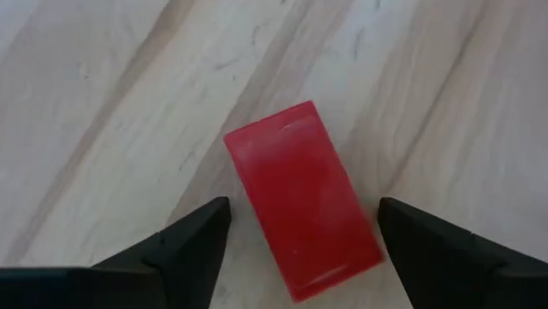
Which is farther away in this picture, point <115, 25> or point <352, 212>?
point <115, 25>
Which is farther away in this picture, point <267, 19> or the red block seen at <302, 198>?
point <267, 19>
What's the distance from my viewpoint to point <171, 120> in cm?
11.5 cm
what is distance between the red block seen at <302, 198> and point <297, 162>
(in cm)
1.2 cm
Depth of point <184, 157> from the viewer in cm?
11.3 cm
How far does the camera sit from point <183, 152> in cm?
11.3 cm
